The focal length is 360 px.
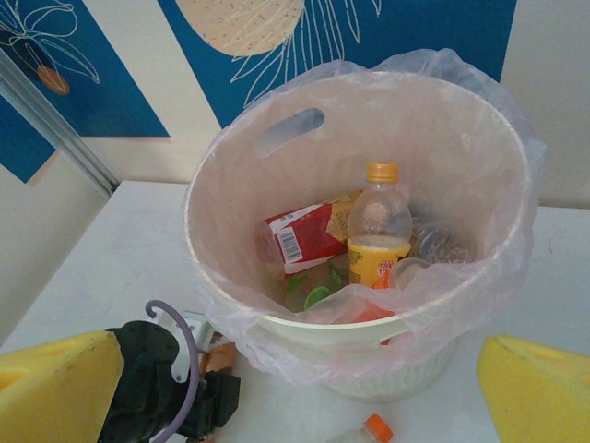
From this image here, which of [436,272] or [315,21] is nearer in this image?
[436,272]

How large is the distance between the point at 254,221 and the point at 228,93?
25.6 centimetres

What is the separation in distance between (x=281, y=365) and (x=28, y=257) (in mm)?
731

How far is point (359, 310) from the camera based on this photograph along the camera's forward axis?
0.222 m

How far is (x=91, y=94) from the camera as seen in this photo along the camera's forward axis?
65.9 centimetres

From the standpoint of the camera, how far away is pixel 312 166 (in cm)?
42.4

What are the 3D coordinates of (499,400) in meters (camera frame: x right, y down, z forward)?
(0.049, 0.043, 0.086)

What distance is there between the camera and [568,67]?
15.24 inches

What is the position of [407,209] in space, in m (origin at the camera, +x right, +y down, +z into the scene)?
(0.112, -0.011, 0.357)

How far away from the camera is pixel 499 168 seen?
271 mm

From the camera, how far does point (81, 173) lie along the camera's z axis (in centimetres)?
82.9

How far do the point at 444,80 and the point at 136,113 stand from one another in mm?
554

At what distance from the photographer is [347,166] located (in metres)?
0.433

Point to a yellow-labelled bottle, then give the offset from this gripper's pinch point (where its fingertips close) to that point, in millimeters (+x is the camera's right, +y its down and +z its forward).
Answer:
(380, 232), offset (84, -23, 260)

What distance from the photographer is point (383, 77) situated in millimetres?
337

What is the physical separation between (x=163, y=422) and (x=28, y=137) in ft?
2.136

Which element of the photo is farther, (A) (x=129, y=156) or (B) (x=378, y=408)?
(A) (x=129, y=156)

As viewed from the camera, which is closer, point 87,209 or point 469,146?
point 469,146
